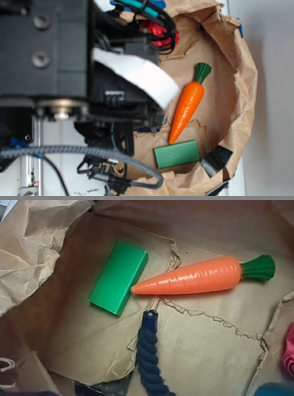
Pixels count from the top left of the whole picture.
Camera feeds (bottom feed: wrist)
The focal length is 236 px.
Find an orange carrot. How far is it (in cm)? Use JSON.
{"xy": [196, 276], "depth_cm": 19.6}
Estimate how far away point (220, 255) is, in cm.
22.2
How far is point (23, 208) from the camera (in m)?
0.11
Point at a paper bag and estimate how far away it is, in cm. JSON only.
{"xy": [28, 256], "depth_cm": 12.0}
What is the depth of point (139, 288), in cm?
20.0
